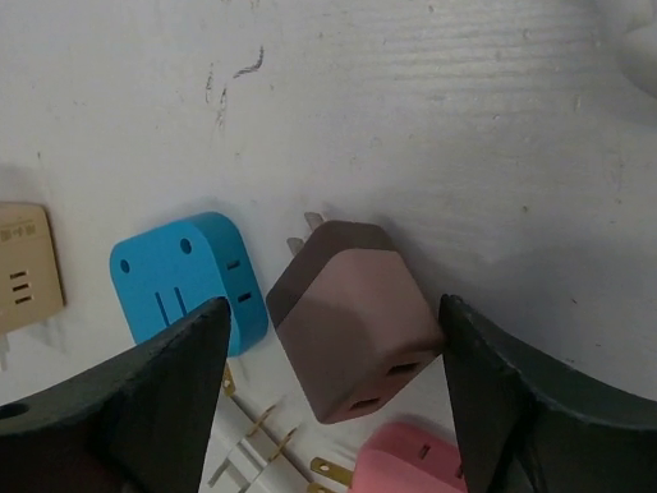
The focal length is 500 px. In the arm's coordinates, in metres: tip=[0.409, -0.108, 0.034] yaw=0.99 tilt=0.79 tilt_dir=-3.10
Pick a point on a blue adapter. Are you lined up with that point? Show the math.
Blue adapter: at (183, 281)
Going straight down, the gripper lands at: (336, 303)
Gap right in the image ≈ -0.069 m
Gap up in the image ≈ -0.007 m (as if seen from straight overhead; perspective puts the point's pixel above the landing spot)
Image right, in the arm's axes = (cos(yaw), sin(yaw)) = (cos(0.99), sin(0.99)) = (0.549, 0.836)
Image up, in the arm's axes = (-sin(yaw), cos(yaw)) = (-0.836, 0.549)
Move = gap right × image right + gap up × image up = -0.069 × (0.549, 0.836) + (-0.007) × (-0.836, 0.549) = (-0.032, -0.062) m
Target = tip + move = (0.409, -0.108) + (-0.032, -0.062) = (0.377, -0.170) m
Distance to move = √((-0.032)² + (-0.062)²) = 0.070 m
Lined up (within 0.02 m)? 0.070 ≥ 0.02, so no
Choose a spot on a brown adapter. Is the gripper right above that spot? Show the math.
Brown adapter: at (353, 332)
Going straight down, the gripper lands at: (336, 303)
Gap right in the image ≈ 0.015 m
Gap up in the image ≈ 0.000 m
Image right, in the arm's axes = (cos(yaw), sin(yaw)) = (cos(0.99), sin(0.99)) = (0.549, 0.836)
Image up, in the arm's axes = (-sin(yaw), cos(yaw)) = (-0.836, 0.549)
Move = gap right × image right + gap up × image up = 0.015 × (0.549, 0.836) + 0.000 × (-0.836, 0.549) = (0.008, 0.013) m
Target = tip + move = (0.409, -0.108) + (0.008, 0.013) = (0.417, -0.095) m
Distance to move = √(0.008² + 0.013²) = 0.015 m
Lined up (within 0.02 m)? 0.015 < 0.02, so yes
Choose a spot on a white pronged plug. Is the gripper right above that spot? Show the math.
White pronged plug: at (255, 460)
Going straight down, the gripper lands at: (336, 303)
Gap right in the image ≈ -0.043 m
Gap up in the image ≈ -0.077 m
Image right, in the arm's axes = (cos(yaw), sin(yaw)) = (cos(0.99), sin(0.99)) = (0.549, 0.836)
Image up, in the arm's axes = (-sin(yaw), cos(yaw)) = (-0.836, 0.549)
Move = gap right × image right + gap up × image up = -0.043 × (0.549, 0.836) + (-0.077) × (-0.836, 0.549) = (0.041, -0.078) m
Target = tip + move = (0.409, -0.108) + (0.041, -0.078) = (0.450, -0.186) m
Distance to move = √(0.041² + (-0.078)²) = 0.088 m
Lined up (within 0.02 m)? 0.088 ≥ 0.02, so no
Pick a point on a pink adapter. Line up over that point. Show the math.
Pink adapter: at (413, 480)
Going straight down, the gripper lands at: (336, 303)
Gap right in the image ≈ 0.025 m
Gap up in the image ≈ -0.056 m
Image right, in the arm's axes = (cos(yaw), sin(yaw)) = (cos(0.99), sin(0.99)) = (0.549, 0.836)
Image up, in the arm's axes = (-sin(yaw), cos(yaw)) = (-0.836, 0.549)
Move = gap right × image right + gap up × image up = 0.025 × (0.549, 0.836) + (-0.056) × (-0.836, 0.549) = (0.061, -0.010) m
Target = tip + move = (0.409, -0.108) + (0.061, -0.010) = (0.470, -0.118) m
Distance to move = √(0.061² + (-0.010)²) = 0.062 m
Lined up to begin with (within 0.02 m)? 0.062 ≥ 0.02, so no
